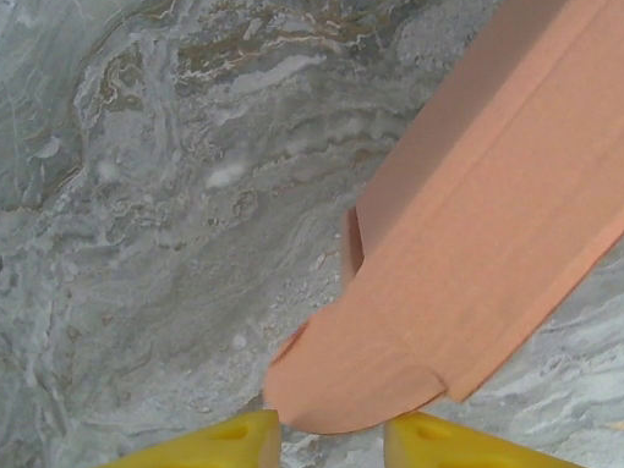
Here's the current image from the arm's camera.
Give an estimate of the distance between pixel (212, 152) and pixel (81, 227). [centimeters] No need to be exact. 14
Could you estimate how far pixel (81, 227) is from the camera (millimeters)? 394
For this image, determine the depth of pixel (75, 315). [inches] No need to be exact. 16
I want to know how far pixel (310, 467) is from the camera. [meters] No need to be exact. 0.31
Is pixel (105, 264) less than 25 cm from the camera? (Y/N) N
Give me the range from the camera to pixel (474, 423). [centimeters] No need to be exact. 26
